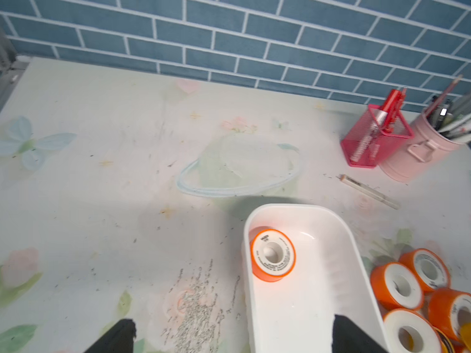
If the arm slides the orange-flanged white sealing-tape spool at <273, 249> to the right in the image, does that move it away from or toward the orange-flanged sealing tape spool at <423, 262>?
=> Toward
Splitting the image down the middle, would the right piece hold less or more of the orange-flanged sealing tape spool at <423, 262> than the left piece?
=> More
